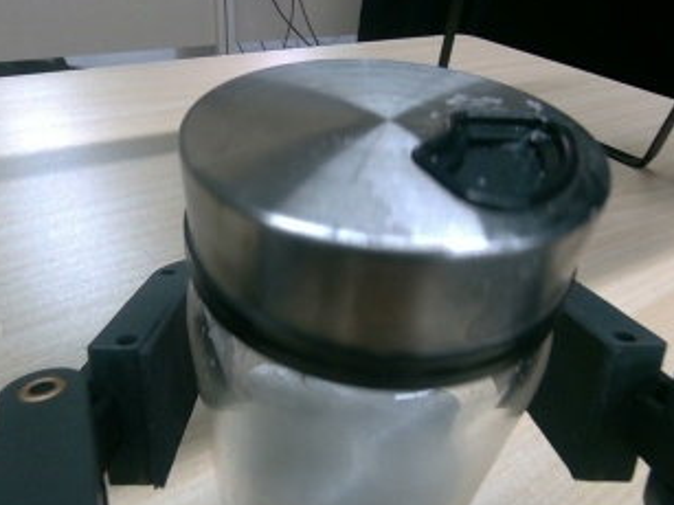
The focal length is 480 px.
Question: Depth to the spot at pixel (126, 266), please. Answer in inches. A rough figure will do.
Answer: 9 inches

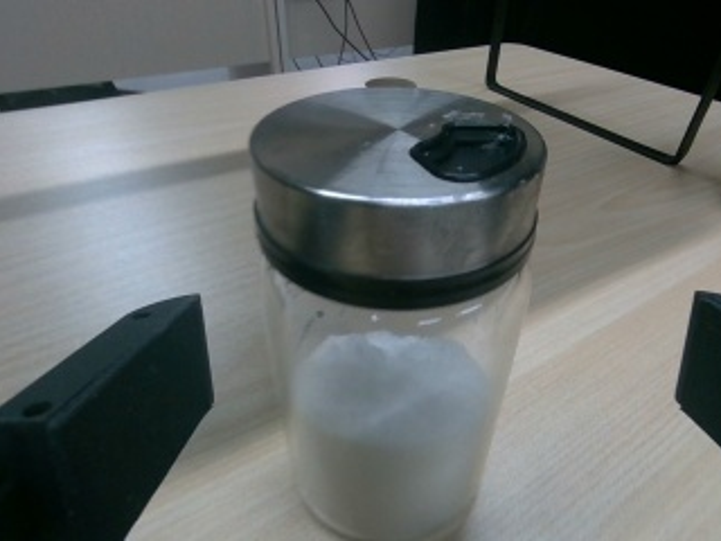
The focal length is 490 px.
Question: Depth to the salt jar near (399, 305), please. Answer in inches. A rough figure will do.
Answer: 4 inches

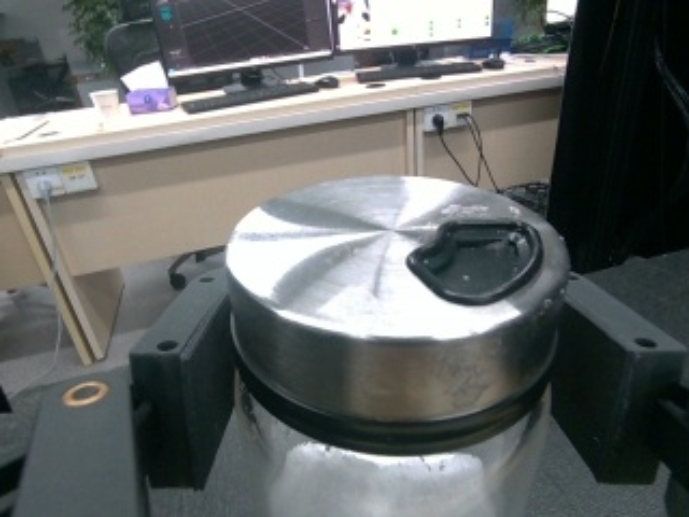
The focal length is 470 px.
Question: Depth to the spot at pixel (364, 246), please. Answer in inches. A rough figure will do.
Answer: 3 inches

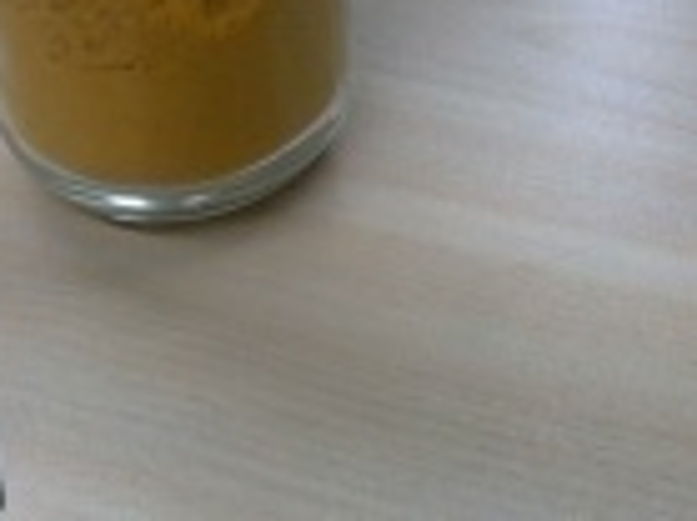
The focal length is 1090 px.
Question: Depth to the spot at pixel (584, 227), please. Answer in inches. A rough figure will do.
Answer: 9 inches

